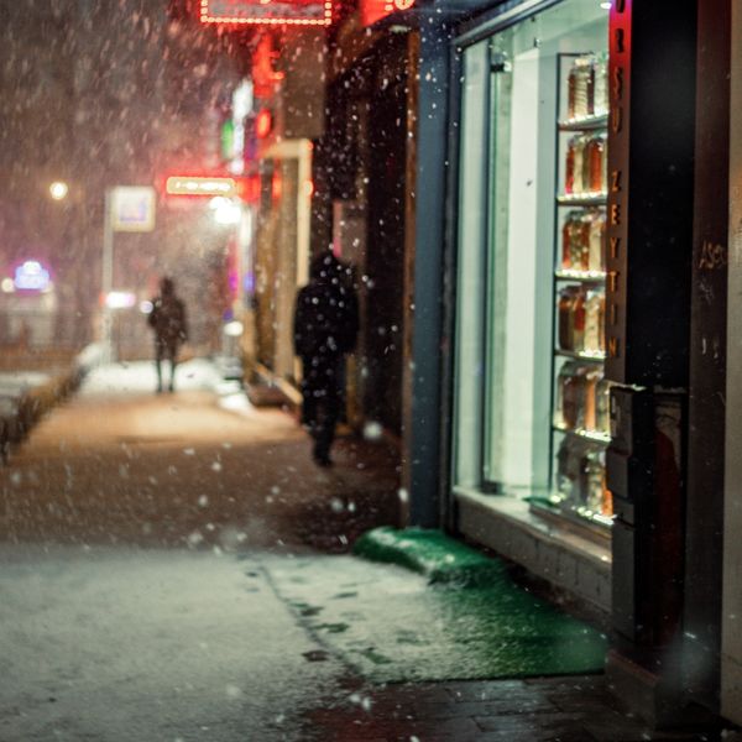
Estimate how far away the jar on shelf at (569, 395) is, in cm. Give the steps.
Opposite edges: (574, 362), (568, 429)
True span ≈ 38.6 cm
Apparent span = sqrt((574 - 568)^2 + (429 - 362)^2) = 67 px
Focal length ≈ 1440 px
Distance from the camera = focal length * true span / apparent span = 1440 * 38.6 / 67 = 829.6 cm
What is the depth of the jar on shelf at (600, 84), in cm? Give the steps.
Opposite edges: (601, 53), (601, 115)
True span ≈ 33.9 cm
Apparent span = 115 - 53 = 62 px
Distance from the camera = focal length * true span / apparent span = 1440 * 33.9 / 62 = 787.4 cm
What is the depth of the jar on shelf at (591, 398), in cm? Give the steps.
Opposite edges: (596, 366), (591, 431)
True span ≈ 35.6 cm
Apparent span = sqrt((596 - 591)^2 + (431 - 366)^2) = 65 px
Distance from the camera = focal length * true span / apparent span = 1440 * 35.6 / 65 = 788.7 cm
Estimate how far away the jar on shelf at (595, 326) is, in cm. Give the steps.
Opposite edges: (595, 291), (593, 353)
True span ≈ 33.8 cm
Apparent span = sqrt((595 - 593)^2 + (353 - 291)^2) = 62 px
Distance from the camera = focal length * true span / apparent span = 1440 * 33.8 / 62 = 785.0 cm
